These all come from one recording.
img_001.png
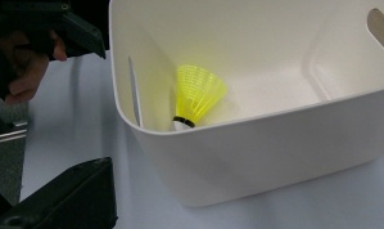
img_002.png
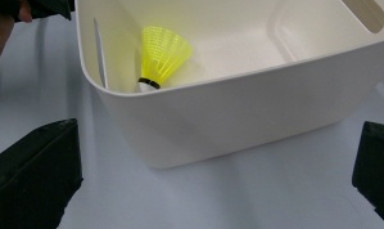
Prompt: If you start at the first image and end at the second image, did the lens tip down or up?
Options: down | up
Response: down

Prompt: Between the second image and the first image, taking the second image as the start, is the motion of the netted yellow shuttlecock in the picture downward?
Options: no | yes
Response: yes

